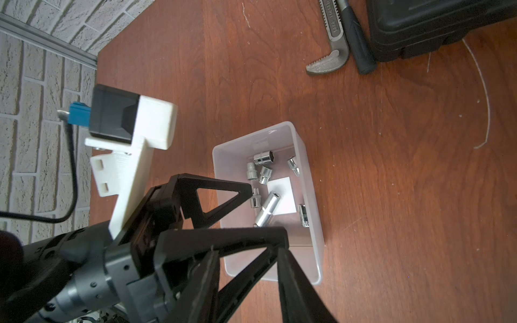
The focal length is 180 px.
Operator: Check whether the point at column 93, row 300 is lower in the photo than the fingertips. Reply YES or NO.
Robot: YES.
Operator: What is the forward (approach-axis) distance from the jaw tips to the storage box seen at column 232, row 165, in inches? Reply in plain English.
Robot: Measured along the approach axis, the fingertips are short of the storage box seen at column 232, row 165 by 6.4 inches.
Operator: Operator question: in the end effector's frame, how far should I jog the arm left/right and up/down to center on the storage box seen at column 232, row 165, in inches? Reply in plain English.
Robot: The in-plane displacement from the gripper axis to the storage box seen at column 232, row 165 amounts to 1.0 inches left and 1.4 inches down.
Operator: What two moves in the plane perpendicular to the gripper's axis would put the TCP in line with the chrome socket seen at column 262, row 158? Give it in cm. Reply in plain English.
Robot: The alignment correction needed for the chrome socket seen at column 262, row 158 in the end effector's frame is 1.7 centimetres right and 2.7 centimetres down.
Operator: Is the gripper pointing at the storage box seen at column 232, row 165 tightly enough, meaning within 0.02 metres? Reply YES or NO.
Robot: NO
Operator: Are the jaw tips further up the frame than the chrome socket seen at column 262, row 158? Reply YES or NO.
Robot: NO.
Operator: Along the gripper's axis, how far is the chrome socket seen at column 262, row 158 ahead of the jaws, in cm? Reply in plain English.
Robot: In the gripper's forward direction, the gap from the tips to the chrome socket seen at column 262, row 158 measures 16.7 centimetres.
